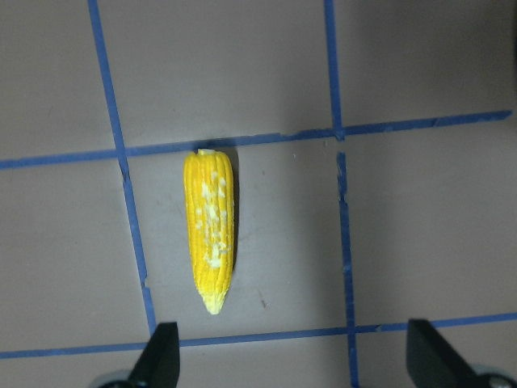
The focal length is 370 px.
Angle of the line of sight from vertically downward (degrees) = 13
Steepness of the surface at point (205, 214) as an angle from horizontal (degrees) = 2
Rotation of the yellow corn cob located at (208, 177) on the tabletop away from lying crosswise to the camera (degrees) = 90
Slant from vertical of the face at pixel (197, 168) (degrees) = 71
